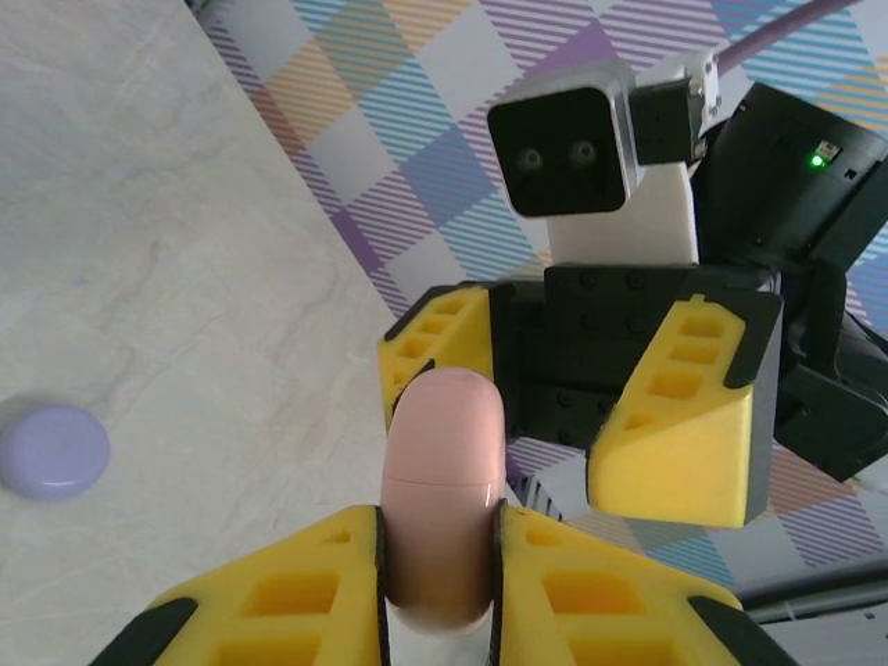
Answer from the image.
Before the grasp: does the pink charging case at (443, 471) fit within a 2 inches grip aperture? True or false?
true
Range to the pink charging case at (443, 471)? In inches, please.
3.4 inches
How long is the pink charging case at (443, 471) physically? In inches, please.
1.7 inches
